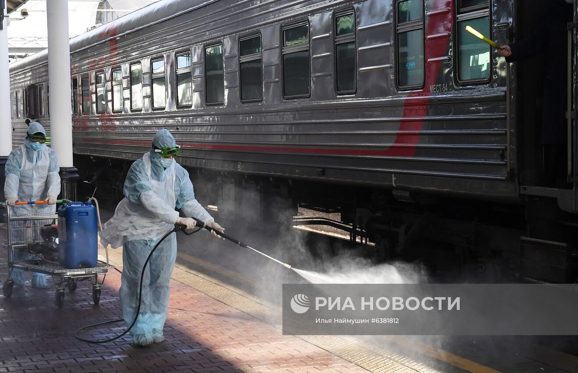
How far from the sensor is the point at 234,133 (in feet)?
34.8

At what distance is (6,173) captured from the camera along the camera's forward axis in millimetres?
8131

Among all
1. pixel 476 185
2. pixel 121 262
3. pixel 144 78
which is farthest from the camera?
pixel 144 78

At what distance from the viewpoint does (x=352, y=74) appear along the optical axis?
8.03m

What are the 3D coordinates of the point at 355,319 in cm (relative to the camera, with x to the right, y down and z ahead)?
(58, 117, 680)

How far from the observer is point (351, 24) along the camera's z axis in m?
7.99

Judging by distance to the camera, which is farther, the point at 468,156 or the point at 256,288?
the point at 256,288

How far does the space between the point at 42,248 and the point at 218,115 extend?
3.96 m

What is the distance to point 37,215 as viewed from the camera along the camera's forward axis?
26.2 feet

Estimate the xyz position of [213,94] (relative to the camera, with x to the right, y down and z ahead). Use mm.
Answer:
(-1098, -1327, 11220)

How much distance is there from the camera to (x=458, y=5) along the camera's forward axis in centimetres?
658

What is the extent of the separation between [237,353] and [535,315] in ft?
7.49

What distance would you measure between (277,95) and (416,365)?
4.80 metres

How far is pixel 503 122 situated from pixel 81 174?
15779 millimetres

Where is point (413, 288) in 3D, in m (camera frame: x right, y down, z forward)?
(1.18, 0.97, 7.37)

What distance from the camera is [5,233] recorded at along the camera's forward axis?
1236 cm

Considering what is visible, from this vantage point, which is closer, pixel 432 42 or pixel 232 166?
pixel 432 42

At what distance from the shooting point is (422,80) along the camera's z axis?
7.05m

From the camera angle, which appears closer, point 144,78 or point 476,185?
point 476,185

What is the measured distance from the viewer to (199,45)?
1160 centimetres

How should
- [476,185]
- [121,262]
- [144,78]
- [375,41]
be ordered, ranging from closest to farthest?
1. [476,185]
2. [375,41]
3. [121,262]
4. [144,78]

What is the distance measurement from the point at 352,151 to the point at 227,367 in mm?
3330

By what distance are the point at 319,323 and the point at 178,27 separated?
7035mm
